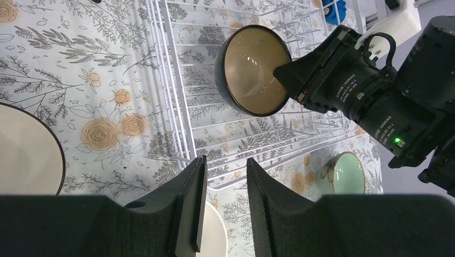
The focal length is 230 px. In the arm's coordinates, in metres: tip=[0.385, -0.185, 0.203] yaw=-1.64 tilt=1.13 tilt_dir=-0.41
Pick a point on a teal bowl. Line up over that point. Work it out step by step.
Teal bowl: pixel (330, 179)
Spot straight below the gripper: (144, 162)
Error right in the picture ~ 0.328 m
Error up in the picture ~ -0.030 m
Picture right, in the arm's axes = (cos(yaw), sin(yaw)) = (cos(-1.64), sin(-1.64)) = (-0.069, -0.998)
Picture up, in the arm's axes = (-sin(yaw), cos(yaw)) = (0.998, -0.069)
Move = error right * picture right + error up * picture up = 0.328 * (-0.069, -0.998) + (-0.030) * (0.998, -0.069) = (-0.053, -0.325) m
Target = tip + move = (0.385, -0.185) + (-0.053, -0.325) = (0.332, -0.510) m
Length of the move = sqrt((-0.053)**2 + (-0.325)**2) = 0.329 m
Lined up before moving (within 0.02 m)? 0.329 >= 0.02, so no
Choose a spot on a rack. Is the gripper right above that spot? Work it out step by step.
Rack: pixel (280, 136)
Spot straight below the gripper: (144, 162)
Error right in the picture ~ 0.254 m
Error up in the picture ~ 0.052 m
Picture right, in the arm's axes = (cos(yaw), sin(yaw)) = (cos(-1.64), sin(-1.64)) = (-0.069, -0.998)
Picture up, in the arm's axes = (-sin(yaw), cos(yaw)) = (0.998, -0.069)
Move = error right * picture right + error up * picture up = 0.254 * (-0.069, -0.998) + 0.052 * (0.998, -0.069) = (0.034, -0.257) m
Target = tip + move = (0.385, -0.185) + (0.034, -0.257) = (0.419, -0.442) m
Length of the move = sqrt(0.034**2 + (-0.257)**2) = 0.259 m
Lined up (within 0.02 m)? 0.259 >= 0.02, so no
